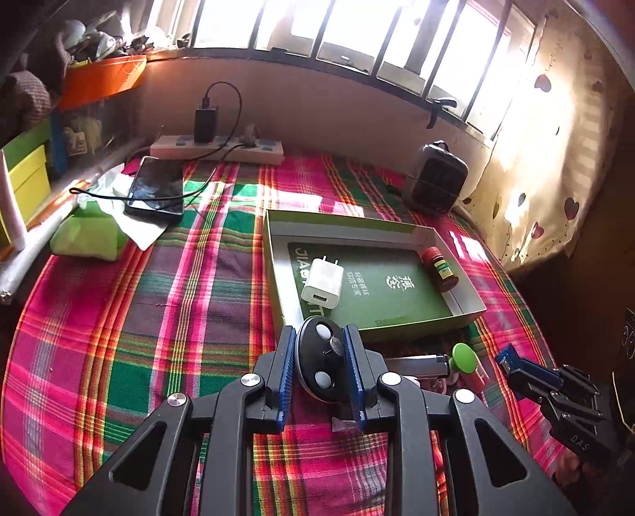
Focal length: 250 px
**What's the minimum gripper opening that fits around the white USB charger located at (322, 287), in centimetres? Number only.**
3.1

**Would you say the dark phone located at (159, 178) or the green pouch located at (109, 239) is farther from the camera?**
dark phone

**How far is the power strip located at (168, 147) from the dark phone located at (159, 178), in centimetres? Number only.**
12.5

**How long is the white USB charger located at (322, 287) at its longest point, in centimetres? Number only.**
4.4

